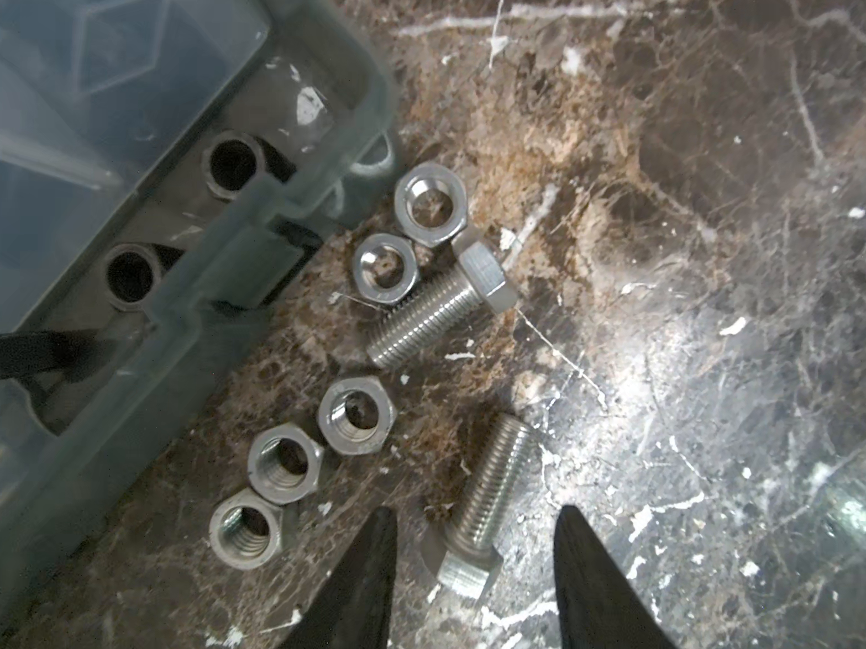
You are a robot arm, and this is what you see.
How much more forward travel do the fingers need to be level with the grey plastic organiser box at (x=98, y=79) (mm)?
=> approximately 51 mm
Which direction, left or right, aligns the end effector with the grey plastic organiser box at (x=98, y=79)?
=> left
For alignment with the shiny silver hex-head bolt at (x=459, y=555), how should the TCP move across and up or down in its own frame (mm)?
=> left: 4 mm / down: 21 mm
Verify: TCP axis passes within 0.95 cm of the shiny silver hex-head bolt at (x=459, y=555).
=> no
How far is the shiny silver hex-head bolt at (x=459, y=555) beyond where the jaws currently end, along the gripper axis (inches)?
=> approximately 0.3 in
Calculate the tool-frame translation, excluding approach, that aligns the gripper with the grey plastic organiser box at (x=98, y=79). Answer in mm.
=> left: 96 mm / up: 96 mm
